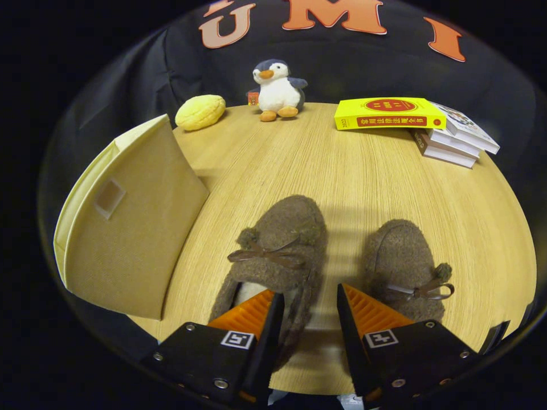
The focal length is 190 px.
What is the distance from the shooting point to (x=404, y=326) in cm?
5.3

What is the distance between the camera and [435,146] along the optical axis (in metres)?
0.270

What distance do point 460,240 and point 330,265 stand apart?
0.219 metres

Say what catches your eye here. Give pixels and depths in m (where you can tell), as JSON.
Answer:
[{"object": "beige fabric storage box", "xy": [126, 239]}, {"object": "plush penguin", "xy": [277, 90], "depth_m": 0.424}, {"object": "wooden table", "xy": [360, 176], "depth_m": 0.290}, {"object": "yellow book", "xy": [390, 114], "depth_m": 0.303}, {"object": "yellow bun-shaped toy", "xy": [200, 112], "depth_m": 0.485}]

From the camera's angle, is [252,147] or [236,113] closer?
[252,147]

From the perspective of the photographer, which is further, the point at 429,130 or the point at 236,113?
the point at 236,113

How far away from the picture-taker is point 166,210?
226 millimetres

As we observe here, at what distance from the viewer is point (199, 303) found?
0.672 feet

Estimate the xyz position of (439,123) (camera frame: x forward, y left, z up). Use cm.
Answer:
(24.8, -34.4, 21.7)

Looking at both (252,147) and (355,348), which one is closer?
(355,348)

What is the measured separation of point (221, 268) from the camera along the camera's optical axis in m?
0.233

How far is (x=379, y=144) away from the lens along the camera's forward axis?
33.5 centimetres

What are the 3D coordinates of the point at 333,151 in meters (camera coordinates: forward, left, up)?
(0.344, -0.114, 0.123)

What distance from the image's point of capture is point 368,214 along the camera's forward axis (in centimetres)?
24.2

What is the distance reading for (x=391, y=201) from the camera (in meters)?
0.247

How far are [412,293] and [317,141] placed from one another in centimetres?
36.6

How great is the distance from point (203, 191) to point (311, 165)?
0.653 ft

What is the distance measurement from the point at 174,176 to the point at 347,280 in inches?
10.66
